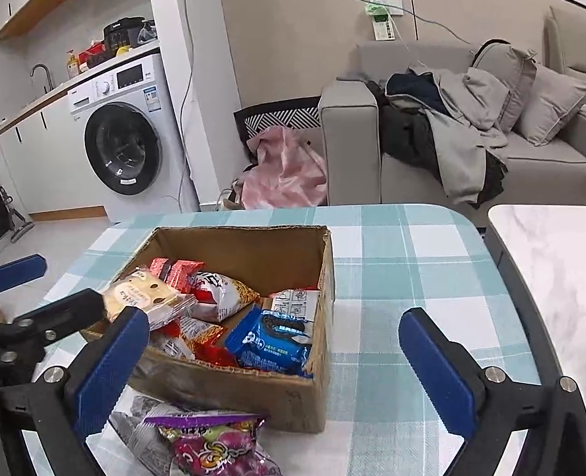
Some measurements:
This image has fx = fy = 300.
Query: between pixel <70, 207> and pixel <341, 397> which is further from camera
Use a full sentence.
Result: Checking pixel <70, 207> against pixel <341, 397>, the farther from the camera turns out to be pixel <70, 207>.
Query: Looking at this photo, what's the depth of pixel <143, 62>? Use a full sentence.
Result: Measured from the camera, pixel <143, 62> is 1059 mm away.
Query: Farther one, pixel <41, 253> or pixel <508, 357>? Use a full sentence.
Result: Of the two, pixel <41, 253> and pixel <508, 357>, the farther is pixel <41, 253>.
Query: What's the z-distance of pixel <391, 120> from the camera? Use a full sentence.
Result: Pixel <391, 120> lies at roughly 923 mm from the camera.
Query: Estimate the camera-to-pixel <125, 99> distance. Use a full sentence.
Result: Seen from the camera, pixel <125, 99> lies at a depth of 1151 mm.
